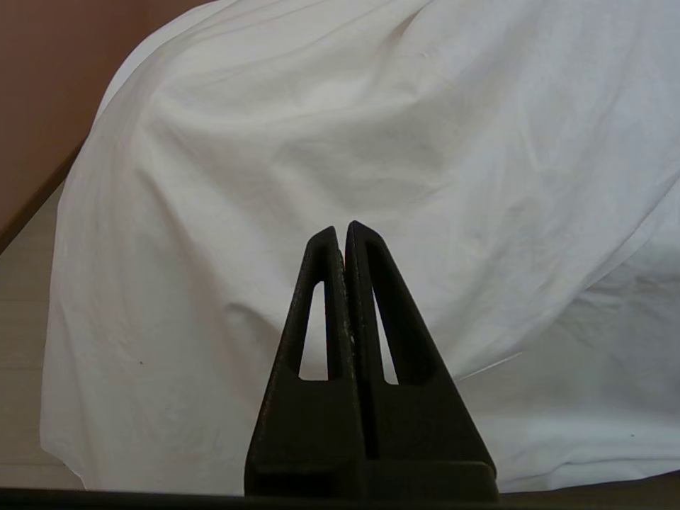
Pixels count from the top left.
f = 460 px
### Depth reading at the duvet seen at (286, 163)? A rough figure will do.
approximately 257 mm

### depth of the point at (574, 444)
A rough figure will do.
approximately 465 mm

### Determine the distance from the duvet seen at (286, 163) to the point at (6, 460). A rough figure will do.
approximately 828 mm

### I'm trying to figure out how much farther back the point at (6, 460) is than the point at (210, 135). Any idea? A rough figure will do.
approximately 484 mm

